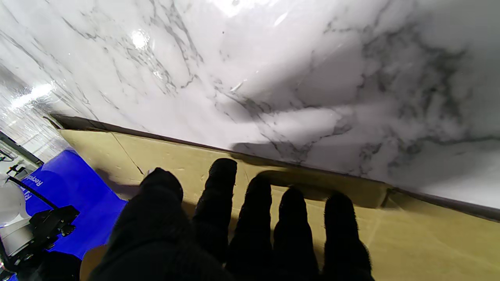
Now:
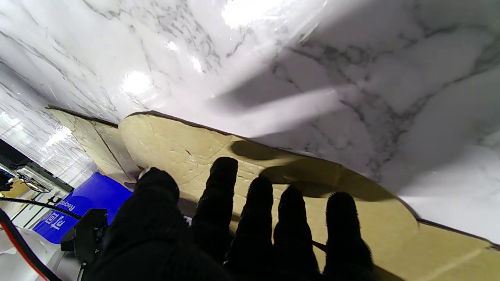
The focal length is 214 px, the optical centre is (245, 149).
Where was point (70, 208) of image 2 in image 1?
[37, 183]
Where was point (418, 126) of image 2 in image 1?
[310, 158]
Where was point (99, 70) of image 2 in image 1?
[74, 70]
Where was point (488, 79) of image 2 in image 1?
[342, 138]
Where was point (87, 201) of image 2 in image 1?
[56, 177]
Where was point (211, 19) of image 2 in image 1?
[168, 61]
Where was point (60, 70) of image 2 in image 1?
[37, 61]
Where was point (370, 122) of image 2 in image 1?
[281, 150]
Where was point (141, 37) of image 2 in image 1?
[113, 57]
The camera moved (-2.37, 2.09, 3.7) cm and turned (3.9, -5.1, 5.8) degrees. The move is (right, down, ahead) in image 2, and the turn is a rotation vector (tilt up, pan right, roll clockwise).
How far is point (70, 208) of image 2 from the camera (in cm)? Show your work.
Match in image 1: (37, 183)
Lens distortion: small
With the camera's turn undone = (37, 183) rotated by (-3.9, 5.1, -5.8) degrees = (73, 214)
Shift in y = 214 - 208 = 6 px, too small to triangulate
Estimated depth ≈ 38.3 cm
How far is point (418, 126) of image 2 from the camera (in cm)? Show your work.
Match in image 1: (310, 158)
Lens distortion: small
With the camera's turn undone = (310, 158) rotated by (-3.9, 5.1, -5.8) degrees = (333, 165)
Shift in x = 333 - 418 = -85 px
Pixels from centre = 333 - 245 = 88 px
Depth = (focal length * move right - pixels from centre * move ahead) / shift = (214 * (-2.37) - 88 * 3.7) / (-85) = (-507.18 - 325.6) / (-85) = -832.78 / (-85) = 9.8 cm
